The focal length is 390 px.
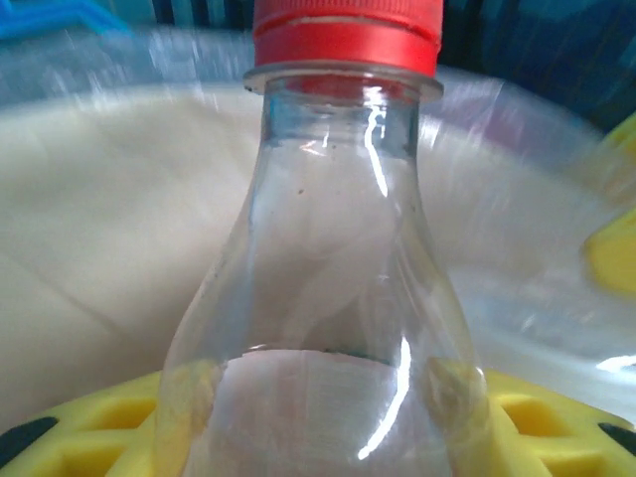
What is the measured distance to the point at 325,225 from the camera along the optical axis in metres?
0.069

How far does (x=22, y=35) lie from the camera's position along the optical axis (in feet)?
0.947

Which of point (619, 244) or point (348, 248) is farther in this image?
point (619, 244)

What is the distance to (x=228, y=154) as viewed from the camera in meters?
0.150

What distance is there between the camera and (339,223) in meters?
0.069

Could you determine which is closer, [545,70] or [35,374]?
[35,374]

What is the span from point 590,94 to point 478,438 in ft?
1.831

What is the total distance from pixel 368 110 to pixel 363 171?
0.034 feet

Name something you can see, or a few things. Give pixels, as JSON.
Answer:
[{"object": "clear plastic bottle", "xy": [318, 299]}, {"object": "red cap", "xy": [345, 36]}]

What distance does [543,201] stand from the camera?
0.129 metres

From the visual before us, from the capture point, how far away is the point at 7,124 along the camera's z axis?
0.381 ft

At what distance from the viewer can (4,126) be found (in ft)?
0.379

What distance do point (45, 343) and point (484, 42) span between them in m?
0.572

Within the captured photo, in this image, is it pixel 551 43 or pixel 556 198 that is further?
pixel 551 43

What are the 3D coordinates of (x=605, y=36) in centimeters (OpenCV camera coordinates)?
(32.5, -22.8, 43.3)

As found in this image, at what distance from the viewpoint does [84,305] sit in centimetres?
16.5

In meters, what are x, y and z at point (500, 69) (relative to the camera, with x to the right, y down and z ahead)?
(0.245, -0.227, 0.516)

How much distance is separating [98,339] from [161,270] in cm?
4.4
